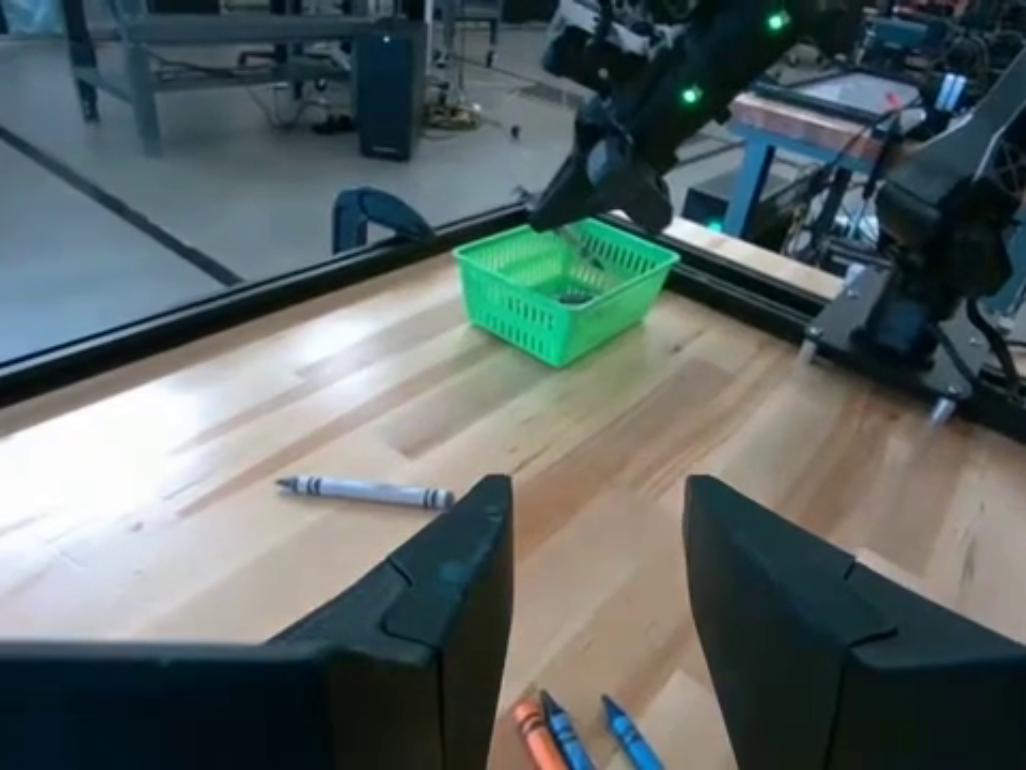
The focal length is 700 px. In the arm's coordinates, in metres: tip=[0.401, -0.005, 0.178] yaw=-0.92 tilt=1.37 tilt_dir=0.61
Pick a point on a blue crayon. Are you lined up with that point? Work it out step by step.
Blue crayon: at (616, 715)
Going straight down, the gripper lands: below the picture
Offset right in the picture ~ 0.049 m
Offset up in the picture ~ 0.084 m
Picture right, in the arm's axes = (cos(yaw), sin(yaw)) = (cos(-0.92), sin(-0.92)) = (0.606, -0.796)
Picture up, in the arm's axes = (-sin(yaw), cos(yaw)) = (0.796, 0.606)
Move = offset right * picture right + offset up * picture up = 0.049 * (0.606, -0.796) + 0.084 * (0.796, 0.606) = (0.097, 0.012) m
Target = tip + move = (0.401, -0.005) + (0.097, 0.012) = (0.498, 0.007) m
Distance to move = sqrt(0.097**2 + 0.012**2) = 0.098 m
Lined up (within 0.02 m)? 0.098 >= 0.02, so no
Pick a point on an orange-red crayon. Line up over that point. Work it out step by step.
Orange-red crayon: at (526, 713)
Going straight down, the gripper lands: below the picture
Offset right in the picture ~ 0.013 m
Offset up in the picture ~ 0.083 m
Picture right, in the arm's axes = (cos(yaw), sin(yaw)) = (cos(-0.92), sin(-0.92)) = (0.606, -0.796)
Picture up, in the arm's axes = (-sin(yaw), cos(yaw)) = (0.796, 0.606)
Move = offset right * picture right + offset up * picture up = 0.013 * (0.606, -0.796) + 0.083 * (0.796, 0.606) = (0.074, 0.040) m
Target = tip + move = (0.401, -0.005) + (0.074, 0.040) = (0.475, 0.035) m
Distance to move = sqrt(0.074**2 + 0.040**2) = 0.084 m
Lined up already (within 0.02 m)? 0.084 >= 0.02, so no
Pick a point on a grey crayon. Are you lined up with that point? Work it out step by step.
Grey crayon: at (313, 490)
Going straight down, the gripper lands: below the picture
Offset right in the picture ~ -0.102 m
Offset up in the picture ~ 0.196 m
Picture right, in the arm's axes = (cos(yaw), sin(yaw)) = (cos(-0.92), sin(-0.92)) = (0.606, -0.796)
Picture up, in the arm's axes = (-sin(yaw), cos(yaw)) = (0.796, 0.606)
Move = offset right * picture right + offset up * picture up = -0.102 * (0.606, -0.796) + 0.196 * (0.796, 0.606) = (0.094, 0.200) m
Target = tip + move = (0.401, -0.005) + (0.094, 0.200) = (0.495, 0.195) m
Distance to move = sqrt(0.094**2 + 0.200**2) = 0.221 m
Lined up (within 0.02 m)? 0.221 >= 0.02, so no
